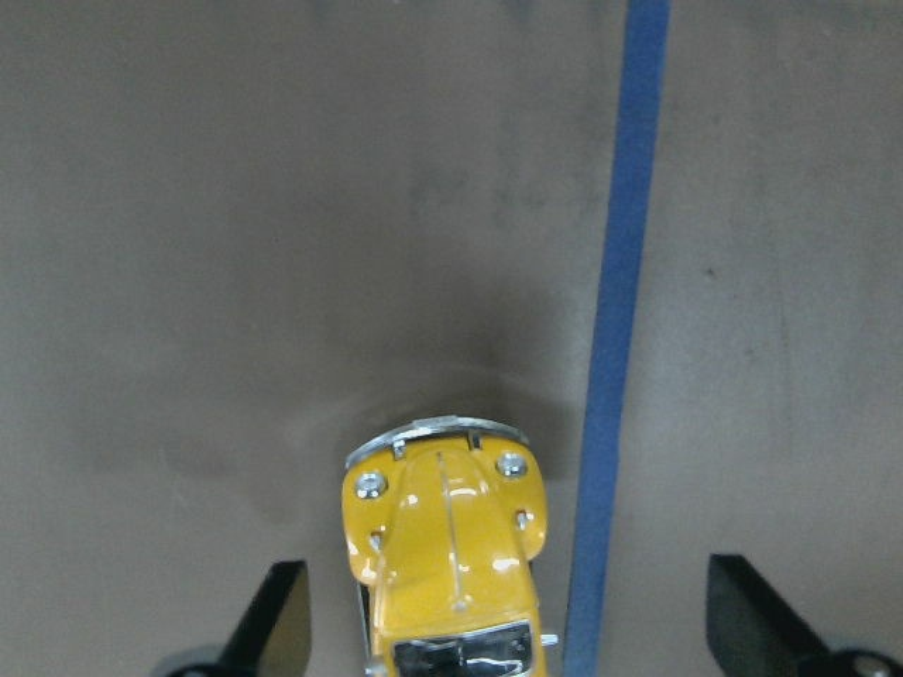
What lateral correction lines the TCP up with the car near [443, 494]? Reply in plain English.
The sideways correction needed to align the end effector with the car near [443, 494] is 0.6 inches left.
